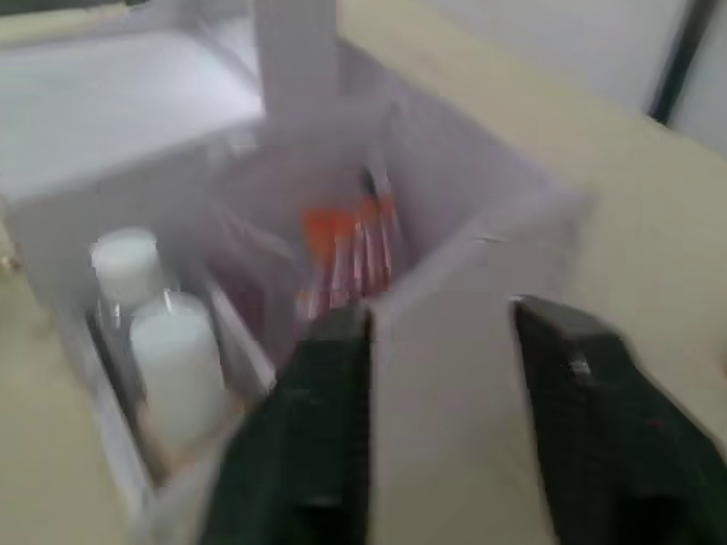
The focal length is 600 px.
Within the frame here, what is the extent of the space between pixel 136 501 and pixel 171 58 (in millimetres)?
232

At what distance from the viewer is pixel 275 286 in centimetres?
29.2

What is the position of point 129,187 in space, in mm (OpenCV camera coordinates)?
(-95, -35, 247)

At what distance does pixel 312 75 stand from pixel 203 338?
0.135 metres

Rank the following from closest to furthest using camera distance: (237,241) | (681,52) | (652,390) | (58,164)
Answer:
(652,390) < (58,164) < (237,241) < (681,52)

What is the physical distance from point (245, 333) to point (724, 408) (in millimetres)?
248

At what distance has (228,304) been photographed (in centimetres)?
24.5

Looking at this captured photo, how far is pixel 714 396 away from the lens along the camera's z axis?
30.8 centimetres

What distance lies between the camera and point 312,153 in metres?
0.288

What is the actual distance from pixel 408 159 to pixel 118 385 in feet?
0.559

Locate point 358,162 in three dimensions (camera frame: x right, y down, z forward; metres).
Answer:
(-0.002, -0.056, 0.307)

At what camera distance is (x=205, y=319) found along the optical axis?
188mm

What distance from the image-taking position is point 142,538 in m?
0.203

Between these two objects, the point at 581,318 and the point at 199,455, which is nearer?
the point at 581,318

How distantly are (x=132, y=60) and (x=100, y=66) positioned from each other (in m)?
0.017

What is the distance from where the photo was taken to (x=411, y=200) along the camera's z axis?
312 mm

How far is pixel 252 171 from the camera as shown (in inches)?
10.80

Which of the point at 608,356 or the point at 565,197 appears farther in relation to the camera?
the point at 565,197

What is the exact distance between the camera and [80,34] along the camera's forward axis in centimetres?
34.8

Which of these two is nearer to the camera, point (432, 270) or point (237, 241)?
point (432, 270)

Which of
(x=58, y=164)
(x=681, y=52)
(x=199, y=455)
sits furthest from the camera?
(x=681, y=52)

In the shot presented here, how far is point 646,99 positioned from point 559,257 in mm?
604

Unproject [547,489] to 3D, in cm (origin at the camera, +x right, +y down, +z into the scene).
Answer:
(2.6, 3.0, 8.3)
